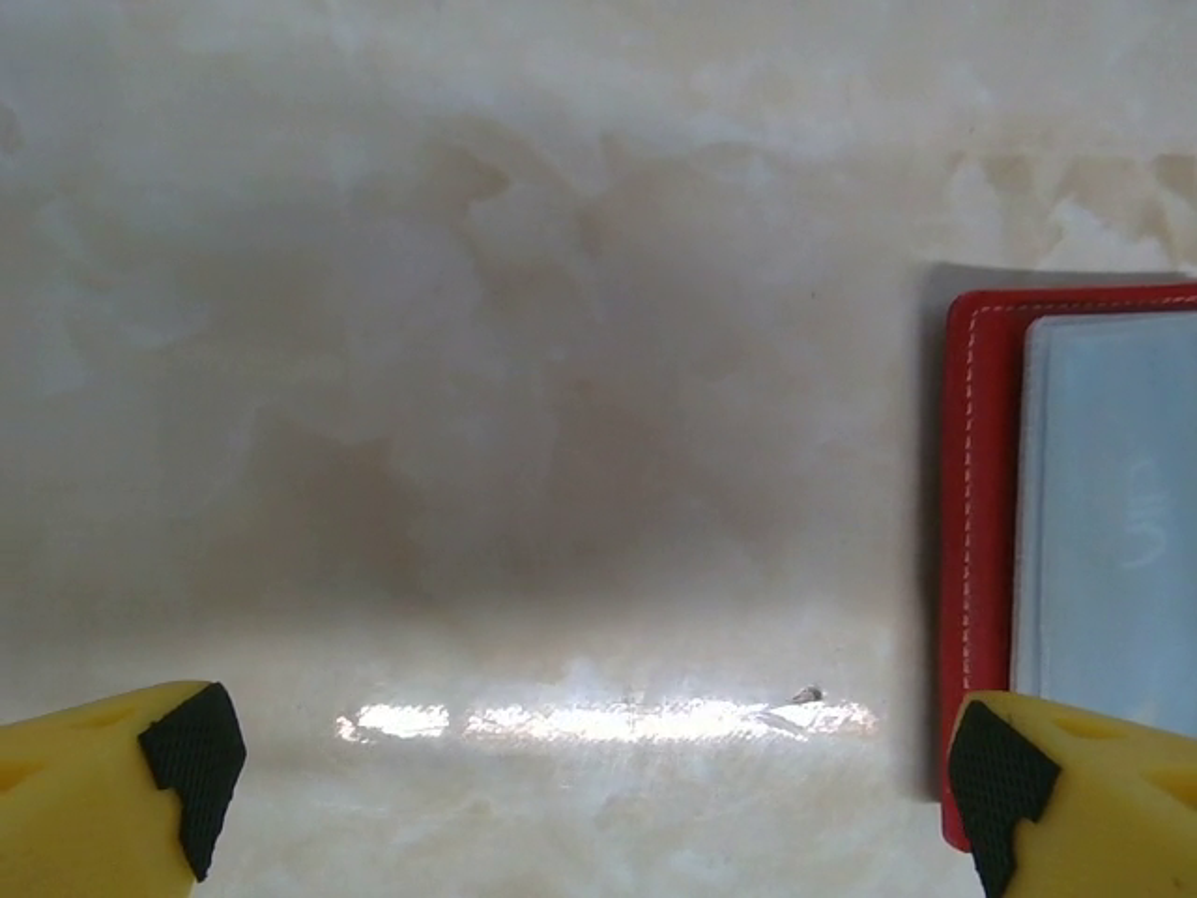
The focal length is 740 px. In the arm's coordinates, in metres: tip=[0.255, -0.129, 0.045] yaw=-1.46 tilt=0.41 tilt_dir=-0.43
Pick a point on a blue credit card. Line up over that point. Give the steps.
Blue credit card: at (1108, 468)
Spot straight below the gripper: (547, 632)
Offset right in the picture ≈ 0.101 m
Offset up in the picture ≈ 0.028 m
Picture right, in the arm's axes = (cos(yaw), sin(yaw)) = (cos(-1.46), sin(-1.46)) = (0.111, -0.994)
Picture up, in the arm's axes = (-sin(yaw), cos(yaw)) = (0.994, 0.111)
Move = offset right × picture right + offset up × picture up = 0.101 × (0.111, -0.994) + 0.028 × (0.994, 0.111) = (0.039, -0.097) m
New position = tip + move = (0.255, -0.129) + (0.039, -0.097) = (0.294, -0.226) m
Length of the move = √(0.039² + (-0.097)²) = 0.105 m
Already lined up (within 0.02 m)? 0.105 ≥ 0.02, so no
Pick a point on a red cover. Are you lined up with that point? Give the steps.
Red cover: at (986, 322)
Spot straight below the gripper: (547, 632)
Offset right in the picture ≈ 0.074 m
Offset up in the picture ≈ 0.054 m
Picture right, in the arm's axes = (cos(yaw), sin(yaw)) = (cos(-1.46), sin(-1.46)) = (0.111, -0.994)
Picture up, in the arm's axes = (-sin(yaw), cos(yaw)) = (0.994, 0.111)
Move = offset right × picture right + offset up × picture up = 0.074 × (0.111, -0.994) + 0.054 × (0.994, 0.111) = (0.062, -0.068) m
New position = tip + move = (0.255, -0.129) + (0.062, -0.068) = (0.317, -0.197) m
Length of the move = √(0.062² + (-0.068)²) = 0.092 m
Lined up (within 0.02 m)? 0.092 ≥ 0.02, so no
